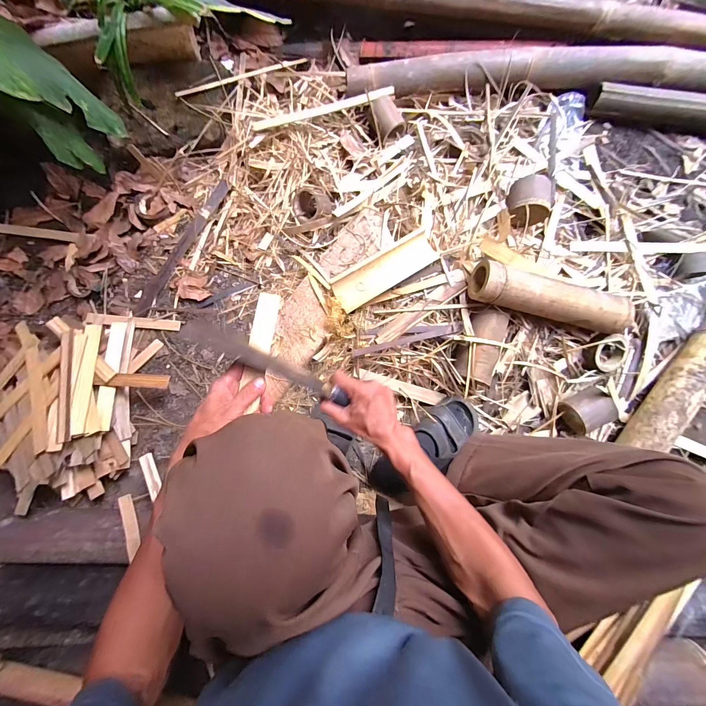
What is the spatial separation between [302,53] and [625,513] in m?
1.138

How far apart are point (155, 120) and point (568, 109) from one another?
3.196ft

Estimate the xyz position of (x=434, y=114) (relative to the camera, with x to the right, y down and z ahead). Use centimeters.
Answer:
(20.1, -59.2, 76.0)

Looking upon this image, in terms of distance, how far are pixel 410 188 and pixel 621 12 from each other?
1.968 feet

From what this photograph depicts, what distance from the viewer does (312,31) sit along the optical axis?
2.536 feet

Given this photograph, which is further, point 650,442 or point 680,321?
point 680,321

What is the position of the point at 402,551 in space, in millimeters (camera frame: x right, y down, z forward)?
(68, 275, 424)

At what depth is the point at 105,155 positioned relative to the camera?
75.6 centimetres

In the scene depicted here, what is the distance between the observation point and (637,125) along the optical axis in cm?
79.1

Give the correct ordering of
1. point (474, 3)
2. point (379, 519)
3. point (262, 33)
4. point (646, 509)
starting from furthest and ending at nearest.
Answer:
point (262, 33) > point (474, 3) > point (379, 519) > point (646, 509)

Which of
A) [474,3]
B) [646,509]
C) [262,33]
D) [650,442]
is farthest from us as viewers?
[262,33]

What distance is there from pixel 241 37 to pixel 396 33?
15.87 inches

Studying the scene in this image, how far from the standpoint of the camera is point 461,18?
721 millimetres

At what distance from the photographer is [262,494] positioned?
0.151 m

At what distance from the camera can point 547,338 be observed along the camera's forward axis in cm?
69.0

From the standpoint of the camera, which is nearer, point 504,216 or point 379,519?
point 379,519

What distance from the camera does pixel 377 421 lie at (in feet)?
1.439

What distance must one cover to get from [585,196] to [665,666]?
0.910 meters

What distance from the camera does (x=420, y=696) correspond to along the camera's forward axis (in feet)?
0.752

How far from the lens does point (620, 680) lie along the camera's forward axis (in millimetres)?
467

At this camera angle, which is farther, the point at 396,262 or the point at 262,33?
the point at 262,33

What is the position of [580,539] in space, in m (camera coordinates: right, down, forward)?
(0.257, 0.211, 0.347)

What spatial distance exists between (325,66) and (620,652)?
1347mm
